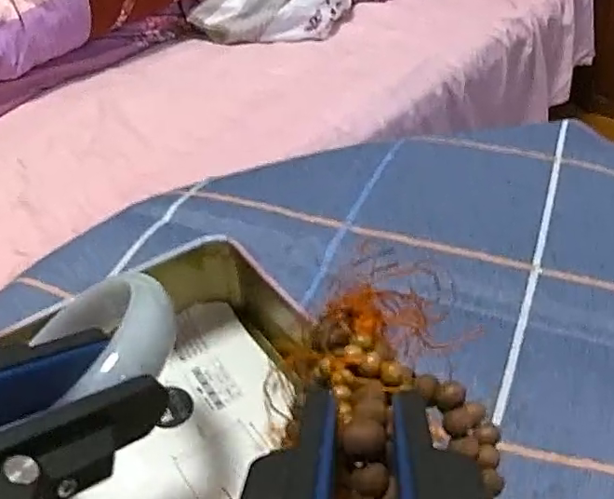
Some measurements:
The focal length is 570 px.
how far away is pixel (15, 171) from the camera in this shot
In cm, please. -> 65.4
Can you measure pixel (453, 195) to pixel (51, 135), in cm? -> 62.0
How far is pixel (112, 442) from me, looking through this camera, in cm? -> 11.6
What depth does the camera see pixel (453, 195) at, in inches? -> 11.2
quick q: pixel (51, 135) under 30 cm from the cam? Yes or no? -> no
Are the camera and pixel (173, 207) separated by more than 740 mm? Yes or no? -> no
